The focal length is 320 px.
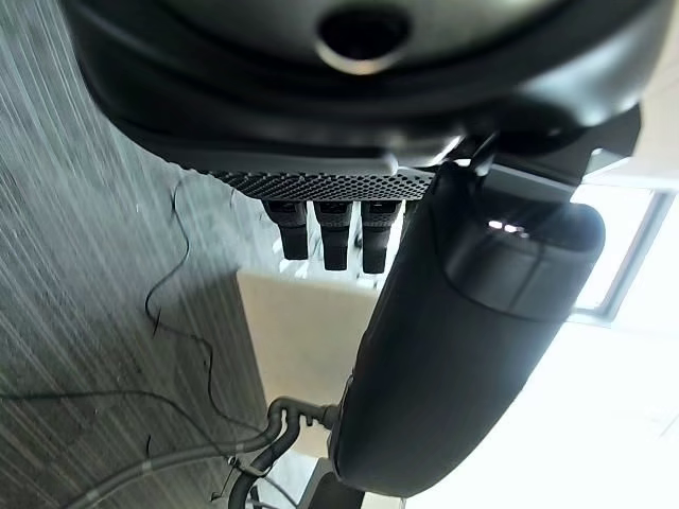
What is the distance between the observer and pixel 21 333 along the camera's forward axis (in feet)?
2.046

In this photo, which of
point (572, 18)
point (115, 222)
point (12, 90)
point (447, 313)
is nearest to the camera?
point (572, 18)

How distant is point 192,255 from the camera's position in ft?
3.407

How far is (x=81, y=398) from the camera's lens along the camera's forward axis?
2.482 ft

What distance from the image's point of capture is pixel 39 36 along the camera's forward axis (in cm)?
56.2

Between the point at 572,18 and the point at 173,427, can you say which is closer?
the point at 572,18

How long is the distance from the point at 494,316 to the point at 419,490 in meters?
0.056

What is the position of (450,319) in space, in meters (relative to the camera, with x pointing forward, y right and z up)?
(0.062, 0.018, -0.010)

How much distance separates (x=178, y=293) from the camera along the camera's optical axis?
3.295ft

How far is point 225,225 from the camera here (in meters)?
1.170

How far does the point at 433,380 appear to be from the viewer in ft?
0.222

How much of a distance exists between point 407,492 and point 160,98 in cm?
10.4

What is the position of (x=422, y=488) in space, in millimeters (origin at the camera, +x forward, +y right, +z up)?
(84, 17, -57)

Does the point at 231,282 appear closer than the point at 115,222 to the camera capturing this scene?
No

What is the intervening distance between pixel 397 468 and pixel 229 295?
4.214ft

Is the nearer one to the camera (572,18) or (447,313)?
(572,18)

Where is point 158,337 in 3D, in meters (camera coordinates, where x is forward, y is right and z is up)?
(0.952, -0.583, -0.206)

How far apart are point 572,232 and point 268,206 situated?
0.114m

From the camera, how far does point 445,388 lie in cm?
6.8

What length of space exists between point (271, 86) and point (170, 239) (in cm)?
103.3

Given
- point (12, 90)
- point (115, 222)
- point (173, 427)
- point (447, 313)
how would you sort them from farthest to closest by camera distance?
point (173, 427)
point (115, 222)
point (12, 90)
point (447, 313)

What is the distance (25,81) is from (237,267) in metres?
0.799

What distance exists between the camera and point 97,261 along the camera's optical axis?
0.745 meters
